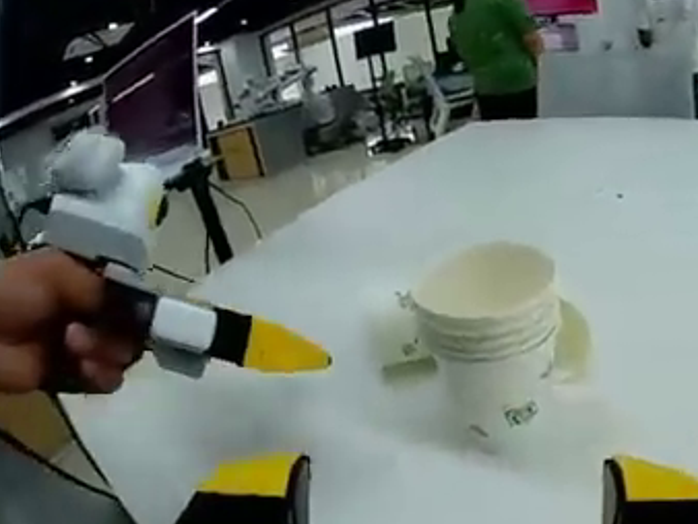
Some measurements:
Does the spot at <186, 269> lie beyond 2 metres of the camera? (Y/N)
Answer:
Y
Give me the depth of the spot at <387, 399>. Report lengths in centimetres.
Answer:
30.0 centimetres
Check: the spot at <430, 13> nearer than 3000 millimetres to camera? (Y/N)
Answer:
N
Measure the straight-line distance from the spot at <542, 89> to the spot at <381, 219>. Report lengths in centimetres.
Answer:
75.4 centimetres
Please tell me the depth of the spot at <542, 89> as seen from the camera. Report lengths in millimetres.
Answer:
1041 millimetres
